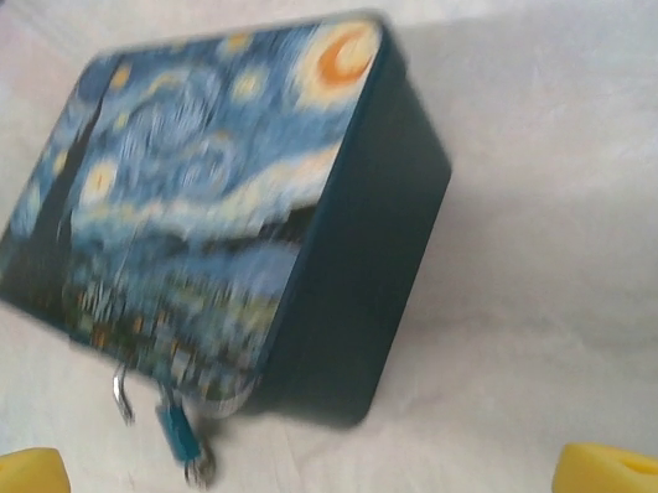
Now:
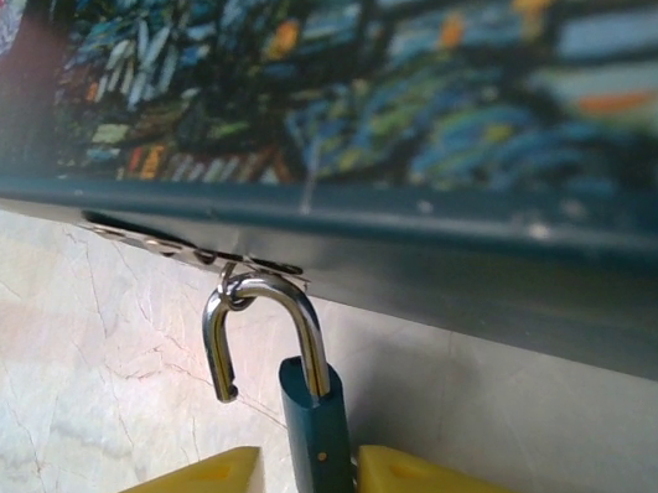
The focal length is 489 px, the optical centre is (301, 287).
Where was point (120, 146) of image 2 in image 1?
moved
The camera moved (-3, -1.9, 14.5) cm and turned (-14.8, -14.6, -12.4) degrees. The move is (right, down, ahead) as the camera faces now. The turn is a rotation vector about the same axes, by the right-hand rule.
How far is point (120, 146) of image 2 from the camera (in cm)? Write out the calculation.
Same point in image 1: it moved, so can't triangulate
Estimated depth ≈ 6.9 cm
